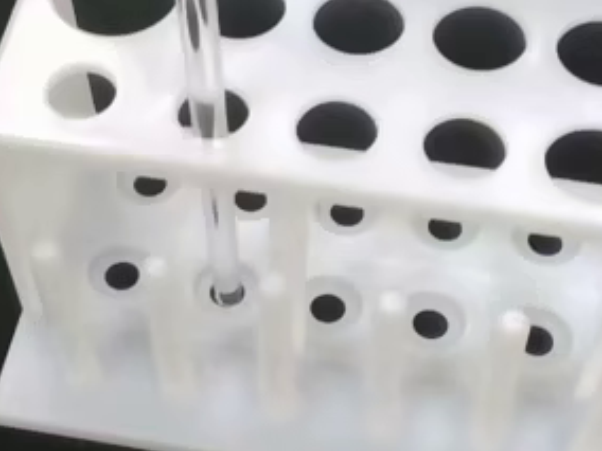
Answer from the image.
<question>At what distance from the camera does pixel (526, 312) appear? Answer in a sentence.</question>
<answer>The range from the camera to pixel (526, 312) is 359 millimeters.</answer>
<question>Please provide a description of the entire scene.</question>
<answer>A white rack with rows of round holes in its upper and lower levels fills most of the view. A single clear, slender tube stands in one of the holes toward the left, while the other visible holes are empty. The areas visible beyond the rack and through its holes are dark.</answer>
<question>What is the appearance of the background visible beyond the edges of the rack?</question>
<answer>Dark, nearly black</answer>
<question>Camera-to-pixel (119, 60) range? Answer in a sentence.</question>
<answer>Pixel (119, 60) sits 297 millimeters from the camera.</answer>
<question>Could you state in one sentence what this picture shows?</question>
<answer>The picture shows a close view of a white test tube rack holding one thin, transparent tube.</answer>
<question>How far from the camera would you say the white test tube rack near (465, 244) is? Answer in a sentence.</question>
<answer>Measured from the camera, the white test tube rack near (465, 244) is 369 millimeters away.</answer>
